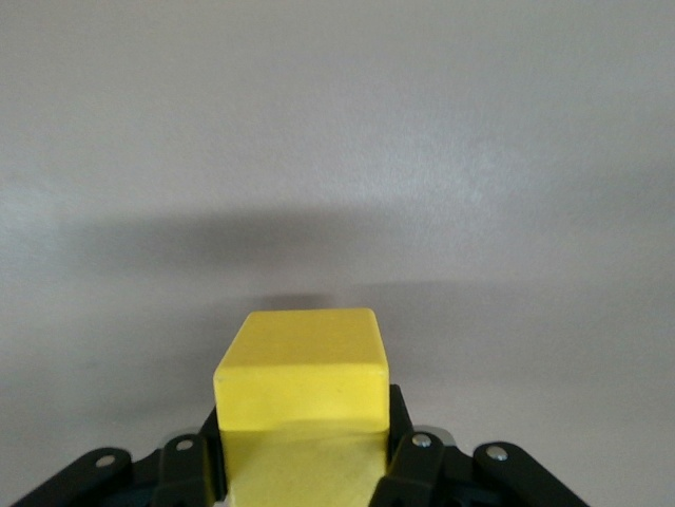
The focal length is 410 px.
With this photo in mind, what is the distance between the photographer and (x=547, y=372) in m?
0.22

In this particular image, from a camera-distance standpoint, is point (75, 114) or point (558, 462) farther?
point (558, 462)

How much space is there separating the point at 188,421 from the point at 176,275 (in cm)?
8.1

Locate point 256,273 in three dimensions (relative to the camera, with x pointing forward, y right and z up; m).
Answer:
(0.213, -0.043, -0.009)

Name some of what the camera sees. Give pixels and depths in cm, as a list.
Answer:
- cube [301,385]: 11.7 cm

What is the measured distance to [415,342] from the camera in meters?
0.22

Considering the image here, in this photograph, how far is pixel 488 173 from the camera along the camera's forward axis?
0.21 metres

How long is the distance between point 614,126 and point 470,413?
0.17 m

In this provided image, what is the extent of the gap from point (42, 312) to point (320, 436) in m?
0.18

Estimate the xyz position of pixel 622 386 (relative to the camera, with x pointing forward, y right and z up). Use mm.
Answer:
(221, 155, -72)

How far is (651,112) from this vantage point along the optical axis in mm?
204

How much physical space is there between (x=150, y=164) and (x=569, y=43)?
218 mm

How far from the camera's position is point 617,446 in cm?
22.5

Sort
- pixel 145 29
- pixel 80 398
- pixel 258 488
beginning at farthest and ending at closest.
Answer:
pixel 80 398 → pixel 145 29 → pixel 258 488

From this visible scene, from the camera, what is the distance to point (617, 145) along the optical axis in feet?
0.68

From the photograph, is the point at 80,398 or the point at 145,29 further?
the point at 80,398

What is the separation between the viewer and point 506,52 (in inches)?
7.90

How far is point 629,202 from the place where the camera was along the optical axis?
8.26 inches
